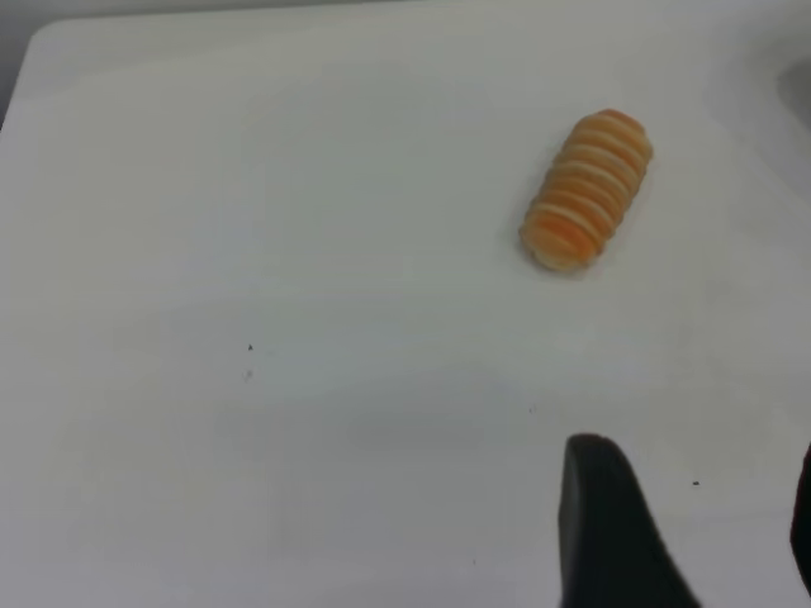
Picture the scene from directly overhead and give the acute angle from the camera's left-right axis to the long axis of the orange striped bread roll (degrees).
61 degrees

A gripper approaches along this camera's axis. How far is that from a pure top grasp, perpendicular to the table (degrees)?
32 degrees

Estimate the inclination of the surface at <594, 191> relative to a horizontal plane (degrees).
11 degrees

